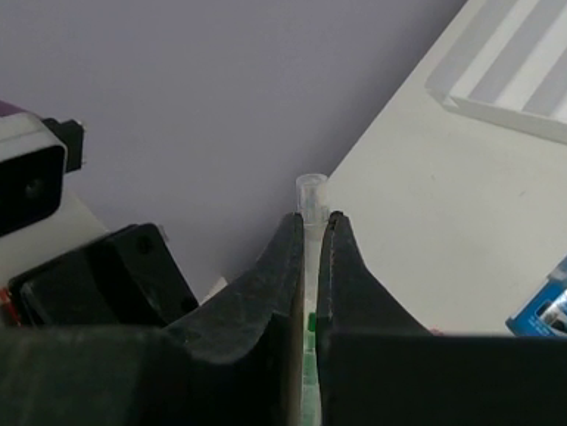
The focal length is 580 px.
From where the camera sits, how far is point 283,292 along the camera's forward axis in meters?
0.095

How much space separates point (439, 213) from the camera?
560 millimetres

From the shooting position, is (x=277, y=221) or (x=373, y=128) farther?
(x=277, y=221)

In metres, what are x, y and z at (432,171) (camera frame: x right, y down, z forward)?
(0.159, -0.044, 0.604)

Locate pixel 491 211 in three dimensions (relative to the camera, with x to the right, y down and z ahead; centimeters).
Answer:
(18.8, -0.1, 51.1)

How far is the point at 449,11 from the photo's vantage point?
784mm

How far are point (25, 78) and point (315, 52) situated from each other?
0.343 metres

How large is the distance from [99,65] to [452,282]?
0.453 metres

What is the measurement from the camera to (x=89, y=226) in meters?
0.252

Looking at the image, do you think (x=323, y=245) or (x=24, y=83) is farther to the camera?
(x=24, y=83)

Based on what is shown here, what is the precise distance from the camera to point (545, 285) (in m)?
0.360

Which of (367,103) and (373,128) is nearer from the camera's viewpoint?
(373,128)

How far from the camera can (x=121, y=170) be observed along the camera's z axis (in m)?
0.713

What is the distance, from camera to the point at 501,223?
49.4 cm

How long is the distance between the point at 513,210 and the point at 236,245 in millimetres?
405

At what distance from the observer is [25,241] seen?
23.7 centimetres

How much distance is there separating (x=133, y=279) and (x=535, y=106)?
16.06 inches
